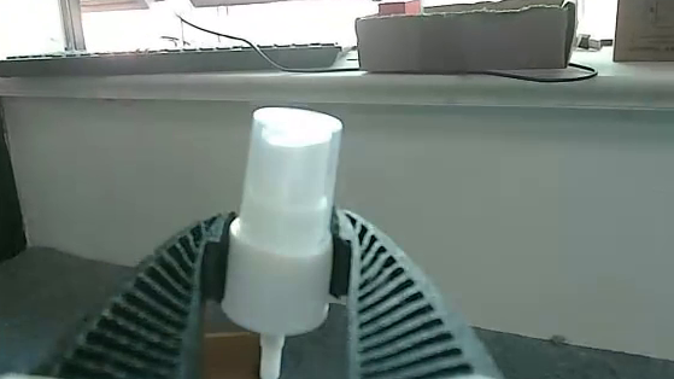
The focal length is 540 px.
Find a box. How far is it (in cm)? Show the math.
Position in the image: (511, 34)
Edge pixels: (359, 40), (575, 30)
Size in pixels = sqrt((575 - 359)**2 + (40 - 30)**2) = 216 px
True size ~ 17.9 cm
Distance = focal length * true size / size in pixels = 540 * 17.9 / 216 = 44.8 cm
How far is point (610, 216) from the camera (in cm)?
47.9
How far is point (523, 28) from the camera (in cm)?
44.4
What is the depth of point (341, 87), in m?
0.519
